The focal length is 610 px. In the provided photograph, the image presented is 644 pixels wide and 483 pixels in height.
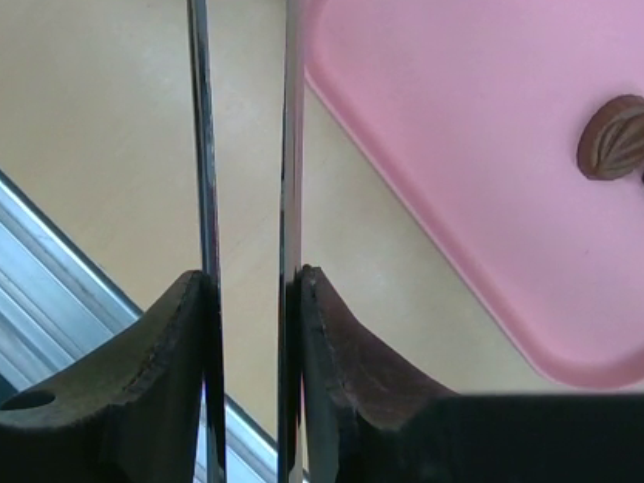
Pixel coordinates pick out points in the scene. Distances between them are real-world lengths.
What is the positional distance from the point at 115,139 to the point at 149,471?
23.1 cm

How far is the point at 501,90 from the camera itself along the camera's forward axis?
25.1 cm

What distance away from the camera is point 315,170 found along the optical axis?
0.27 m

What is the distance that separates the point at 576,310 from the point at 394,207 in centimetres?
9.1

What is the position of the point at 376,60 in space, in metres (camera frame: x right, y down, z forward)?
(0.022, -0.076, 0.253)

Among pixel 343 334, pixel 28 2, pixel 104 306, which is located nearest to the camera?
pixel 343 334

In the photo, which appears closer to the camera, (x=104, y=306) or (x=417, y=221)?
(x=417, y=221)

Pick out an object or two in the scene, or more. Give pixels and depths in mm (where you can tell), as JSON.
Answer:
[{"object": "tweezers", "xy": [198, 107]}, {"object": "pink tray", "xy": [474, 60], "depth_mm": 249}]

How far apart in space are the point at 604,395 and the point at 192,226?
0.27 metres

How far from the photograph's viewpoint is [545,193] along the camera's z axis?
262mm

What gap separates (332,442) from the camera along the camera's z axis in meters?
0.06

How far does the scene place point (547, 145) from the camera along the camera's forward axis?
256mm

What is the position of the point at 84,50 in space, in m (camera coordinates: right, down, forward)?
(-0.109, -0.088, 0.268)

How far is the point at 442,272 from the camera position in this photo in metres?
0.28

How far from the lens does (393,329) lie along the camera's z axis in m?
0.29

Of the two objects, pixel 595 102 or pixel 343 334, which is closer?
pixel 343 334

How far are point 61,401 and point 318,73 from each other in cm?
20.8

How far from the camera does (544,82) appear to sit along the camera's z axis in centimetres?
24.8
